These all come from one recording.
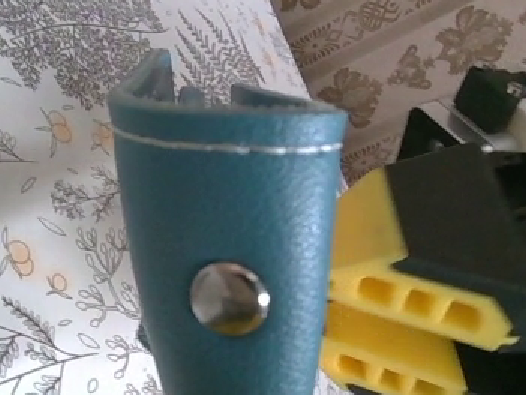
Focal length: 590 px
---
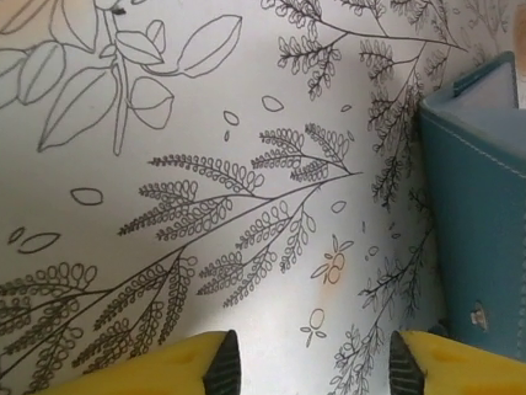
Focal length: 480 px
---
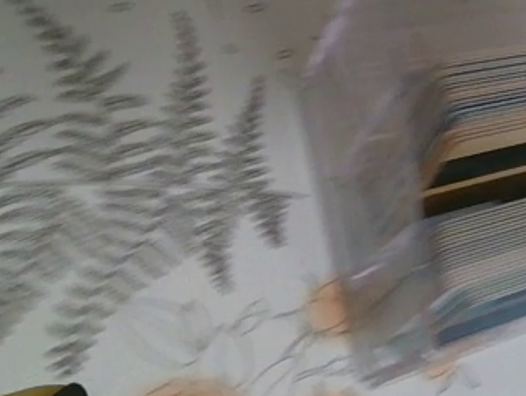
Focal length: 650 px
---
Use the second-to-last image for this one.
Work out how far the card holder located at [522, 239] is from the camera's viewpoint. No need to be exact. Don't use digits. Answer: One hundred eight millimetres
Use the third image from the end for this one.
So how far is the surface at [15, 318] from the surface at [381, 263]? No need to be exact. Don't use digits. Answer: One hundred twenty-seven millimetres
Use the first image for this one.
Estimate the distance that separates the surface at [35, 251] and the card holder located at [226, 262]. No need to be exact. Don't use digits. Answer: One hundred eighty-five millimetres
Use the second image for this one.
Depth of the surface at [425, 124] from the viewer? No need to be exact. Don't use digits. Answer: One hundred fifty-three millimetres
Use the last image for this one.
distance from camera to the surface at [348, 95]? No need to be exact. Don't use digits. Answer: One hundred eighty-six millimetres
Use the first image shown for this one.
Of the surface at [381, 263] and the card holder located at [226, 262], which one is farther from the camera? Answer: The surface at [381, 263]
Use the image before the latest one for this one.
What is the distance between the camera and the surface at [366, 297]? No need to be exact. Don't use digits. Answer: One hundred forty-five millimetres
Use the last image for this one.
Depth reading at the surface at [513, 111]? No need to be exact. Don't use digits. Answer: One hundred thirty-five millimetres
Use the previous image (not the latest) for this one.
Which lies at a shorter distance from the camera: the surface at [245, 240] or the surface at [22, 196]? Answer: The surface at [22, 196]
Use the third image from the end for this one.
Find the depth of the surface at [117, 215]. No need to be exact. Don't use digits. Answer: Two hundred sixty-seven millimetres
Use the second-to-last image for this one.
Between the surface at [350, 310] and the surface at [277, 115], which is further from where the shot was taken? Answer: The surface at [350, 310]
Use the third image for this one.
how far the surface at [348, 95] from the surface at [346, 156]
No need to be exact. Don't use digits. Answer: Nineteen millimetres
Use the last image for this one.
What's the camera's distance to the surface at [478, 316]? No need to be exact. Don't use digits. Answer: One hundred fifty-four millimetres
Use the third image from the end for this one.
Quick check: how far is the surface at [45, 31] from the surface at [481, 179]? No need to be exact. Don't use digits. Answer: Two hundred four millimetres
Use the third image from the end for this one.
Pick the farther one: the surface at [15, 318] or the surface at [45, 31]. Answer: The surface at [45, 31]
